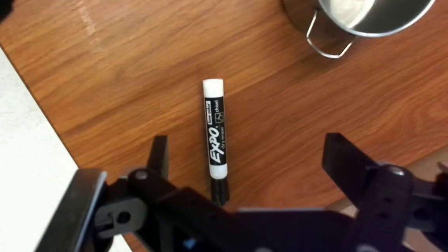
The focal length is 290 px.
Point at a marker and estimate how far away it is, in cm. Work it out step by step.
Location: (211, 84)
Opposite edges: (207, 142), (225, 141)
Apparent size = √((225 − 207)² + (142 − 141)²) = 18 px
Real size ≈ 1.7 cm
Depth = focal length × real size ÷ apparent size = 290 × 1.7 ÷ 18 = 27.4 cm
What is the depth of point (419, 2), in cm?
20.8
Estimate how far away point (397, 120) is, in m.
0.281
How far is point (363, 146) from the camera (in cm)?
28.3
